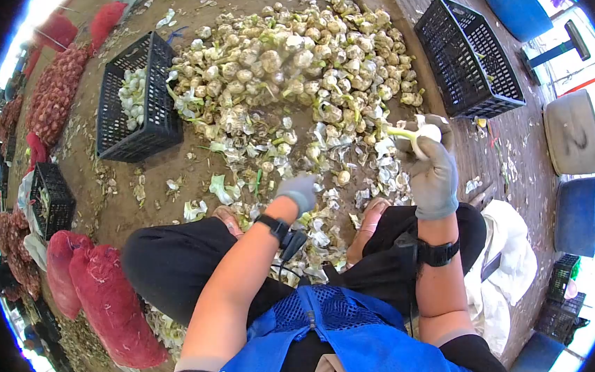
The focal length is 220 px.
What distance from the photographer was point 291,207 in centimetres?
41.9

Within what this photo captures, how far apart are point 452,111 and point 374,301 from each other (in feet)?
2.259

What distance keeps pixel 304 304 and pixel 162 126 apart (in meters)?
0.652

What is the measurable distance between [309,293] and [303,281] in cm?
12.1

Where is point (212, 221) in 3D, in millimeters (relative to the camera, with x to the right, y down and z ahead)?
(-254, 104, 597)

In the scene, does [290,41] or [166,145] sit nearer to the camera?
[290,41]

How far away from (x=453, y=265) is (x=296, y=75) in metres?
0.630

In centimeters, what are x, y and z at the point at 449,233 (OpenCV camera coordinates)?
(20.8, 6.6, 23.5)

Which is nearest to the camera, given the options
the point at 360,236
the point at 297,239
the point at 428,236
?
the point at 428,236

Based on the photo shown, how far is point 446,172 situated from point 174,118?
0.831 metres

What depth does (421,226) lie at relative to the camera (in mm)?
273

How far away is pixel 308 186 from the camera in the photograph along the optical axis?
1.559 feet

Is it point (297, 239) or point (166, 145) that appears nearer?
point (297, 239)

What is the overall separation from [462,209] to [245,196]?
63.2 cm

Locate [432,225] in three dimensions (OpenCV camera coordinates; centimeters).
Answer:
(18.6, 5.5, 25.1)

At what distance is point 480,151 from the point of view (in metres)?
0.616

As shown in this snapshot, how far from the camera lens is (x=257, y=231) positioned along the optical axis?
1.193ft

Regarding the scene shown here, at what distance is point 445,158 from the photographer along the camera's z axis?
8.24 inches

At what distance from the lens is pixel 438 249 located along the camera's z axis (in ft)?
0.806

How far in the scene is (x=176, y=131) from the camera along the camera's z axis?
2.298ft

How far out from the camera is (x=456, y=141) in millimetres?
614

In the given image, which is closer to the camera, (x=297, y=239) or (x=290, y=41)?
(x=297, y=239)

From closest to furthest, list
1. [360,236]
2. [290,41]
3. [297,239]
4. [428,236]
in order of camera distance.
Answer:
[428,236], [297,239], [290,41], [360,236]
